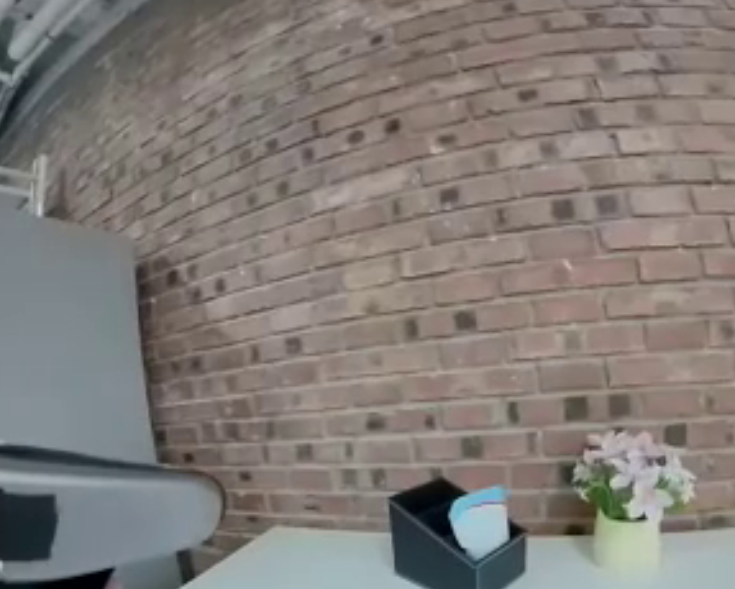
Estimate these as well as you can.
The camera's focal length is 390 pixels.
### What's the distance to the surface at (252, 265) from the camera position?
87.6 cm.

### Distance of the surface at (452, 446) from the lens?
65.7 cm.

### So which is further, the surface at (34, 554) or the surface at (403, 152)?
The surface at (403, 152).

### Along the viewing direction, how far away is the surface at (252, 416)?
82.2 cm.

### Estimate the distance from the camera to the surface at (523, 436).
61.7 cm.

